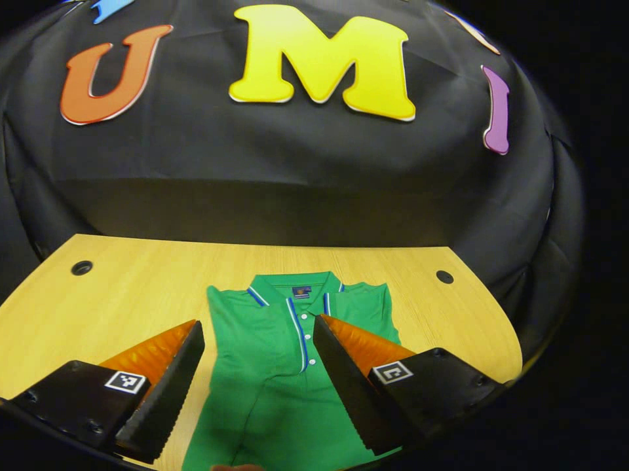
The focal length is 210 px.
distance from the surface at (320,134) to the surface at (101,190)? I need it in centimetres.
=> 46.9 centimeters
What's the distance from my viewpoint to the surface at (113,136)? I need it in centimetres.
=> 21.2 centimeters
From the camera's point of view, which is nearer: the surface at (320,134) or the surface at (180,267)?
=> The surface at (320,134)
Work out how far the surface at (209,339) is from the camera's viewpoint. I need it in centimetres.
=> 23.9 centimeters
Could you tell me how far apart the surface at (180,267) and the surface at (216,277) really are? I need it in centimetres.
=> 8.5 centimeters
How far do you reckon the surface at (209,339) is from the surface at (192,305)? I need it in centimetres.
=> 8.1 centimeters
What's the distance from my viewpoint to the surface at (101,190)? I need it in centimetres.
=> 26.4 centimeters
